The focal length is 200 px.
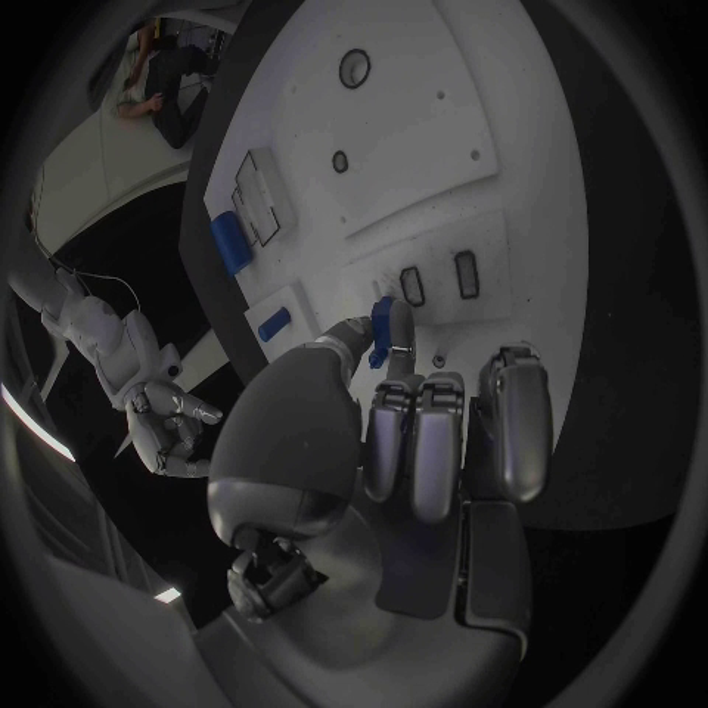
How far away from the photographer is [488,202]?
8.3 cm

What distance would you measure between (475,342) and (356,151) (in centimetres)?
12.7

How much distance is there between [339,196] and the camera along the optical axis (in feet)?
0.397

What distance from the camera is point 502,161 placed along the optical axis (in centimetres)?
6.8

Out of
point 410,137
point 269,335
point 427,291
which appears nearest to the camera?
point 410,137

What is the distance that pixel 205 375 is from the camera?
125.5 centimetres

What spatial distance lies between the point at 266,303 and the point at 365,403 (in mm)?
158

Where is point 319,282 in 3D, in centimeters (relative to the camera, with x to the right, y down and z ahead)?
(-3.6, -5.4, 18.3)

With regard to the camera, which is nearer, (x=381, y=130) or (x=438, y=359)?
(x=381, y=130)

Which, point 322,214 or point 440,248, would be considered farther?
point 322,214

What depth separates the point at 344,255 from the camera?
154 mm

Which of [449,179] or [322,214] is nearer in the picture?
[449,179]

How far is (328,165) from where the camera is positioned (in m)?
0.113

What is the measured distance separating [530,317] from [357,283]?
122 millimetres

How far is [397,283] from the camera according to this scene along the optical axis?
0.132 metres

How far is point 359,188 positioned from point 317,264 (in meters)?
0.075

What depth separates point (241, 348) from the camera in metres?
0.424

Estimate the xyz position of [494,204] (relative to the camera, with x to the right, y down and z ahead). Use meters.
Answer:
(0.073, -0.064, 0.081)

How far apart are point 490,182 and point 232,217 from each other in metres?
0.250

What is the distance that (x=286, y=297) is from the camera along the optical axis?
20.5 cm

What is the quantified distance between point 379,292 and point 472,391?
0.096 meters

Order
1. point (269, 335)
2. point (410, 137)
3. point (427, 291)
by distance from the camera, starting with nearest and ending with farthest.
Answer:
1. point (410, 137)
2. point (427, 291)
3. point (269, 335)

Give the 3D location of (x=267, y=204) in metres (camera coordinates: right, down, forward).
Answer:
(-0.077, -0.102, 0.144)
